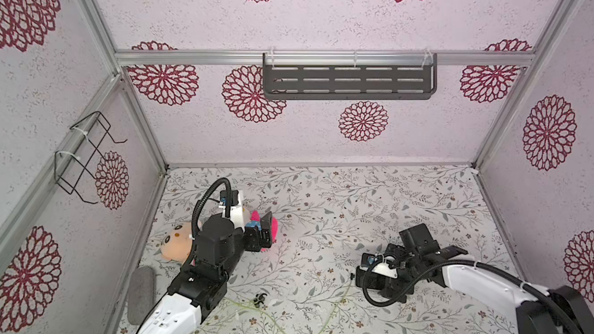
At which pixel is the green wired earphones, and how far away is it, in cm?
(259, 301), 89.9 cm
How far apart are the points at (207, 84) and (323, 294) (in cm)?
71.7
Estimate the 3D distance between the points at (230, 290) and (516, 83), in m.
1.051
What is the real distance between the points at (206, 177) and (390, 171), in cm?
67.1
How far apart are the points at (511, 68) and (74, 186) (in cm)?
120.7
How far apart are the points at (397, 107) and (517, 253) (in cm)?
60.2
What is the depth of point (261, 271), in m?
0.968
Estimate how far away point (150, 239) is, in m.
1.042
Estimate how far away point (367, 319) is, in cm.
87.9
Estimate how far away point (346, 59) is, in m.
0.940
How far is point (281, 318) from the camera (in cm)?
88.3
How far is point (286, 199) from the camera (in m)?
1.138
